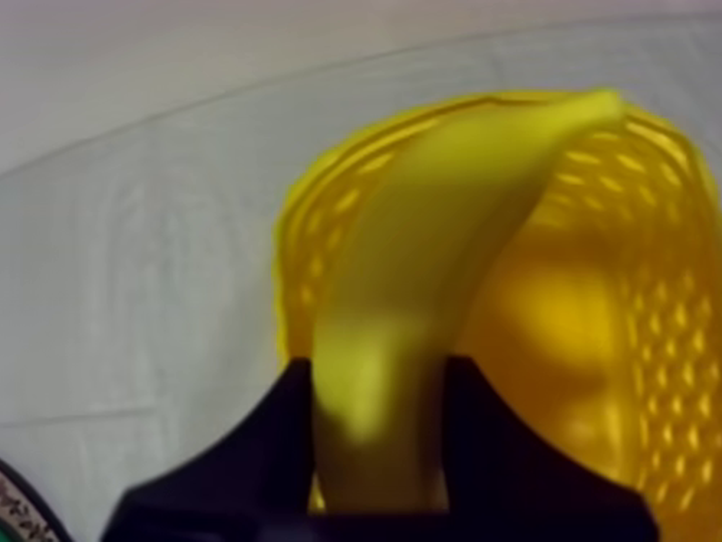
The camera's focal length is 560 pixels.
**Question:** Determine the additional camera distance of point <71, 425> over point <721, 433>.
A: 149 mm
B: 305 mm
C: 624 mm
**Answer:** A

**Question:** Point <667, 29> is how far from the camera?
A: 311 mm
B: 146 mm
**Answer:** A

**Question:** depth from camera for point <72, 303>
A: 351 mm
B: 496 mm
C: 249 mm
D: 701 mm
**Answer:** A

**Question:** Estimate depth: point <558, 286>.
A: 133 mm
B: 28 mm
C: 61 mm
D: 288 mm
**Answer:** D

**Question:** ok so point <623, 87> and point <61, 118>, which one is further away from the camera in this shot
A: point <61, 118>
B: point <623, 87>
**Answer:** A

